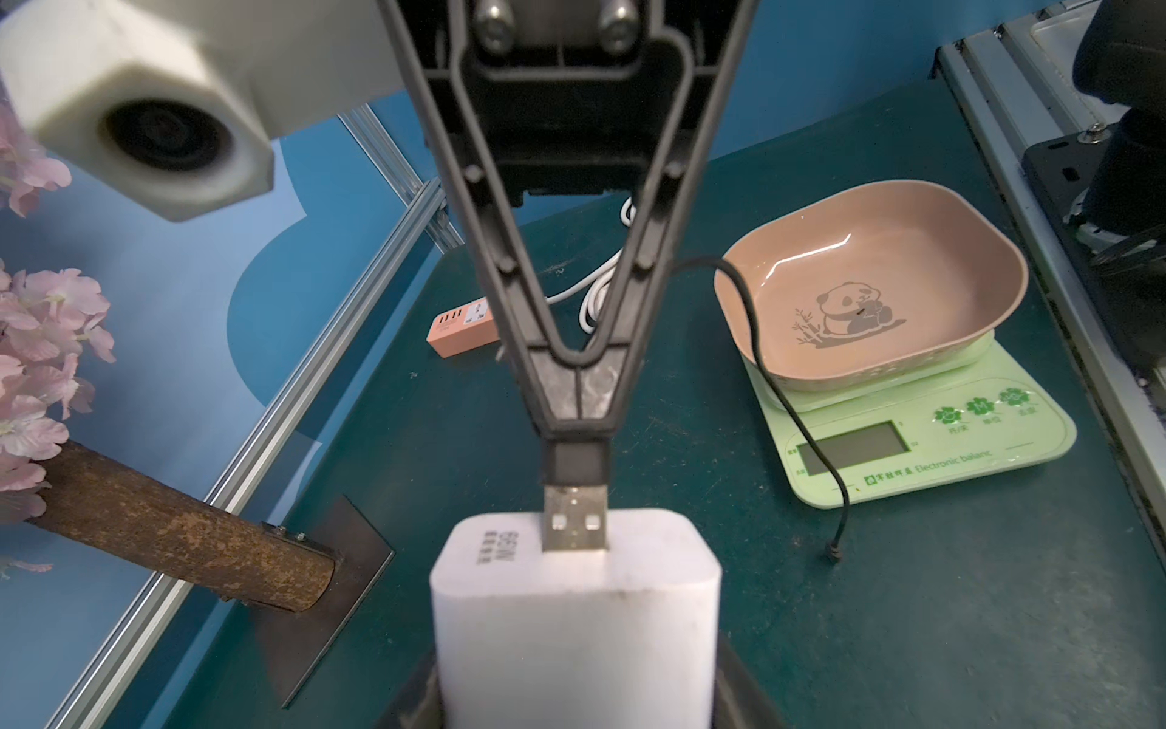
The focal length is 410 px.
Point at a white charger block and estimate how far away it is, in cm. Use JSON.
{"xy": [574, 618], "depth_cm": 6.4}
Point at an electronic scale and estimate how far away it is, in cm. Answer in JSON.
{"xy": [985, 442], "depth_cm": 21.4}
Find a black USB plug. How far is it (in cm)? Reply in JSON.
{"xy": [574, 471], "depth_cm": 7.2}
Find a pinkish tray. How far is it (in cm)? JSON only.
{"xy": [871, 271], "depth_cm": 27.8}
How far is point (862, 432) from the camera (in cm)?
24.2
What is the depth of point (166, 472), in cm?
41.9
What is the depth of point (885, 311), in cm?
26.0
